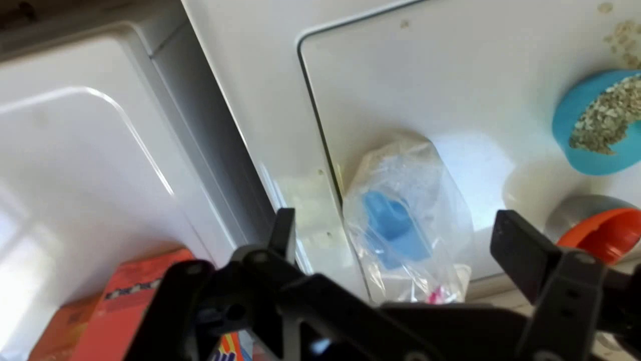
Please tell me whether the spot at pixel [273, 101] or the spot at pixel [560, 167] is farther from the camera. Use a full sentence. Checking the spot at pixel [273, 101] against the spot at pixel [560, 167], the farther from the camera turns out to be the spot at pixel [560, 167].
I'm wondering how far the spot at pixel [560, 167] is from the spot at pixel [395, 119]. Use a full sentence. The straight-line distance between the spot at pixel [395, 119] and the spot at pixel [560, 167] is 23.9 cm.
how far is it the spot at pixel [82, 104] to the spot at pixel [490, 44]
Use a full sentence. The spot at pixel [82, 104] and the spot at pixel [490, 44] sit about 41.0 cm from each other.
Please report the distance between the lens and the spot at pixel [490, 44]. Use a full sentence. The estimated depth of the spot at pixel [490, 44] from the camera is 36.9 cm.
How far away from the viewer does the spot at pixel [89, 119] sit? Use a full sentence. The estimated depth of the spot at pixel [89, 119] from the camera is 37.3 cm.
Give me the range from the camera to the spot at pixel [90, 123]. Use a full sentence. Along the camera's viewing axis, the spot at pixel [90, 123] is 37.6 cm out.
